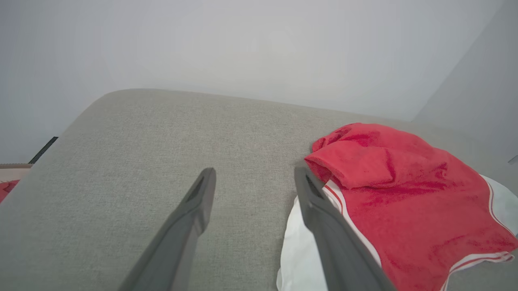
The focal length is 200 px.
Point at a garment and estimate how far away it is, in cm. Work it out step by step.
Location: (414, 199)
Edge pixels: (368, 124), (473, 264)
Apparent size = √((473 − 368)² + (264 − 124)²) = 175 px
True size ≈ 24.8 cm
Distance from the camera = focal length × true size / apparent size = 200 × 24.8 / 175 = 28.3 cm
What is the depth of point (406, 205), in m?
0.288
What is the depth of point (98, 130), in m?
0.327
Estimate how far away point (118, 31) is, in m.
0.494
